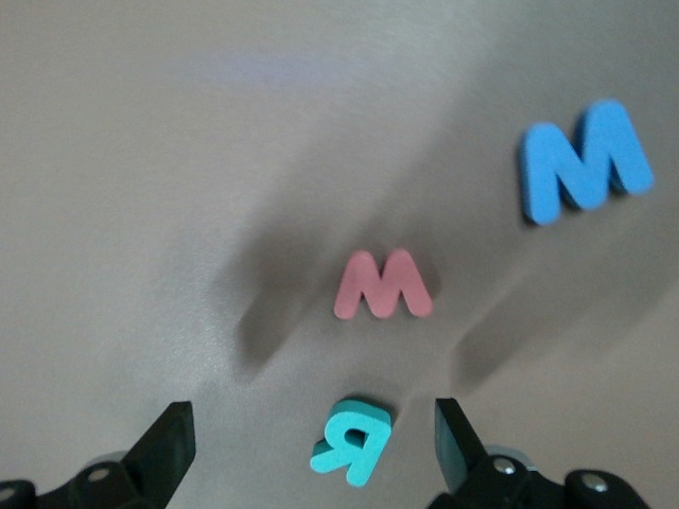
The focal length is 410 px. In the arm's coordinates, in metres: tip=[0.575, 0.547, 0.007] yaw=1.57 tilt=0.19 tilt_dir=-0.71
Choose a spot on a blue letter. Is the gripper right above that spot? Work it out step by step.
Blue letter: pixel (613, 161)
Going straight down, the gripper lands at: (317, 395)
Error right in the image ≈ 0.099 m
Error up in the image ≈ 0.095 m
Image right, in the arm's axes = (cos(yaw), sin(yaw)) = (cos(1.57), sin(1.57)) = (0.001, 1.000)
Image up, in the arm's axes = (-sin(yaw), cos(yaw)) = (-1.000, 0.001)
Move = error right * image right + error up * image up = 0.099 * (0.001, 1.000) + 0.095 * (-1.000, 0.001) = (-0.095, 0.099) m
Goal = tip + move = (0.575, 0.547) + (-0.095, 0.099) = (0.480, 0.646) m
Length of the move = sqrt((-0.095)^2 + 0.099^2) = 0.137 m
Lined up (within 0.02 m)? 0.137 >= 0.02, so no
